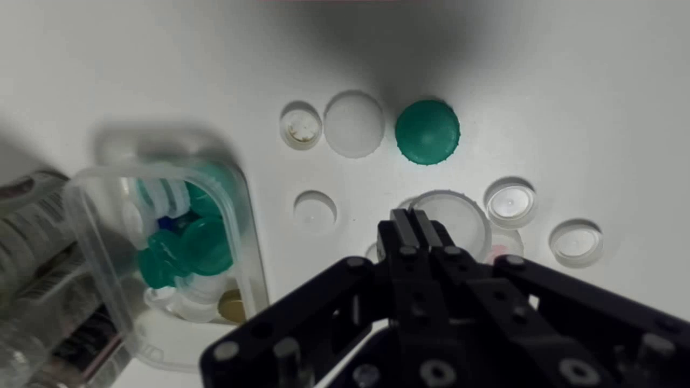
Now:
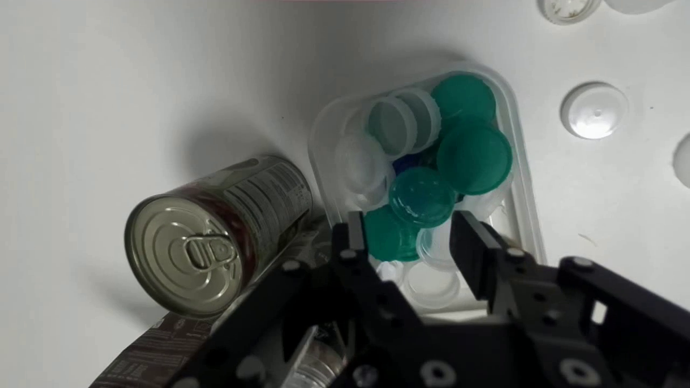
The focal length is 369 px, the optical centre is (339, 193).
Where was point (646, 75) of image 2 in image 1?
[351, 198]
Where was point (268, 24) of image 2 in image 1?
[46, 59]
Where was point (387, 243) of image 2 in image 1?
[153, 276]
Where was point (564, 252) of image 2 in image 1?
hidden
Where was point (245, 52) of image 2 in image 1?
[24, 77]
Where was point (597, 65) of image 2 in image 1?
[320, 181]
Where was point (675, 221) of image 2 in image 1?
hidden
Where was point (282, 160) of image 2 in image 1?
[66, 183]
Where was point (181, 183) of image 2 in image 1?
out of view
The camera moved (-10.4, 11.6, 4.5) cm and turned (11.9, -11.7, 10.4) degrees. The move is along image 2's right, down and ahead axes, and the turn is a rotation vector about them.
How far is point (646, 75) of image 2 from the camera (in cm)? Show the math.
Match in image 1: (351, 198)
Lens distortion: small
Without the rotation = (351, 198) rotated by (-11.9, 11.7, -10.4) degrees = (437, 268)
Parallax in x = 437 - 646 = -209 px
Pixels from centre = 437 - 339 = 98 px
Depth = (focal length * move right - pixels from centre * move ahead) / parallax = (369 * (-10.4) - 98 * 4.5) / (-209) = (-3837.6 - 441) / (-209) = -4278.6 / (-209) = 20.5 cm
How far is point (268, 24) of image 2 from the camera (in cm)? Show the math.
Match in image 1: (46, 59)
Lens distortion: small
Without the rotation = (46, 59) rotated by (-11.9, 11.7, -10.4) degrees = (151, 191)
Parallax in y = 191 - 24 = 167 px
Pixels from centre = 191 - 193 = -2 px
Depth = (focal length * move down - pixels from centre * move ahead) / parallax = (369 * 11.6 - (-2) * 4.5) / 167 = (4280.4 - (-9)) / 167 = 4289.4 / 167 = 25.7 cm
